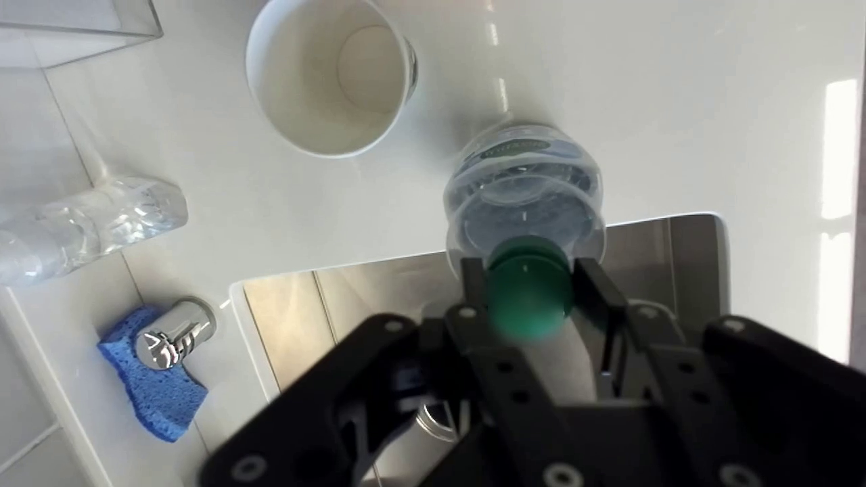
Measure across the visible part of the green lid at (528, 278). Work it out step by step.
Real size ≈ 3.6 cm
Opposite edges: (526, 237), (532, 339)
Size in pixels = √((532 − 526)² + (339 − 237)²) = 102 px
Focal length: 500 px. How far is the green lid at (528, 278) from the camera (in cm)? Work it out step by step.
Distance from the camera = focal length × real size / size in pixels = 500 × 3.6 / 102 = 17.6 cm
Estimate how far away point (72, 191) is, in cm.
41.4
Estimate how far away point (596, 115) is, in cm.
35.4
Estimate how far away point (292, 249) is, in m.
0.426
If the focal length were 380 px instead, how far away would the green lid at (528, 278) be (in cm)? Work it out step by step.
Distance from the camera = focal length × real size / size in pixels = 380 × 3.6 / 102 = 13.4 cm
